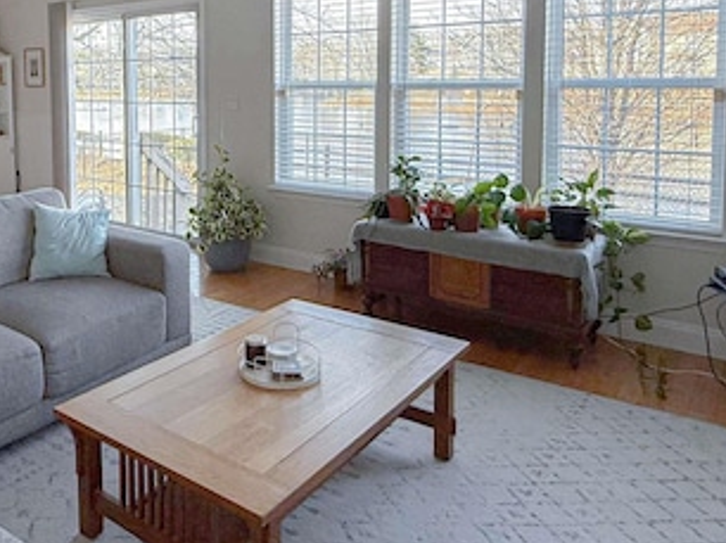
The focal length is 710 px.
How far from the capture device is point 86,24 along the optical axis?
5802 mm

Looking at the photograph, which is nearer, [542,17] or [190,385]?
[190,385]

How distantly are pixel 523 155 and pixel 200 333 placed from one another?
2.03 metres

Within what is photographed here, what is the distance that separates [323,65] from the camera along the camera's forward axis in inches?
183

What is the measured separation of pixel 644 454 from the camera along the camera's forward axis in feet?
9.44

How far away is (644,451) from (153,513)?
1804 mm

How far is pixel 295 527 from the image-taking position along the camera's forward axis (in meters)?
2.22

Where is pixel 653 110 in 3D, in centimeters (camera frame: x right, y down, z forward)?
(141, -83, 384)

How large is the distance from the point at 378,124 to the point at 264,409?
9.31 feet

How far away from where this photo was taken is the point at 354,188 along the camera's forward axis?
4712 mm

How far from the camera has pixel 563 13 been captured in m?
3.91

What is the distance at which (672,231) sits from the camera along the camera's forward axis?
3885 millimetres

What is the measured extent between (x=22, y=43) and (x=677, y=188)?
5.55 m

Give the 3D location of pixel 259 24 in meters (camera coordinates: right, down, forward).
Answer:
(-0.73, -1.74, 4.76)

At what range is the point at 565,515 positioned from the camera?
2.46 meters

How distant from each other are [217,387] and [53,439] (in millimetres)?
836

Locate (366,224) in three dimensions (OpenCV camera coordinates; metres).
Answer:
(-0.01, -0.27, 3.98)

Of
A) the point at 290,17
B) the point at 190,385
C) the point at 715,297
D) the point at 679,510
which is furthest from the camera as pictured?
the point at 290,17

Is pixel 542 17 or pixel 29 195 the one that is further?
pixel 542 17

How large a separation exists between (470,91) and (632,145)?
0.88 meters

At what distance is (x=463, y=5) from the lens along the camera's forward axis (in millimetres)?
4152

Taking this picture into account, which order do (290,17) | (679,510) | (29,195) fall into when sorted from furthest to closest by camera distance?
(290,17) → (29,195) → (679,510)
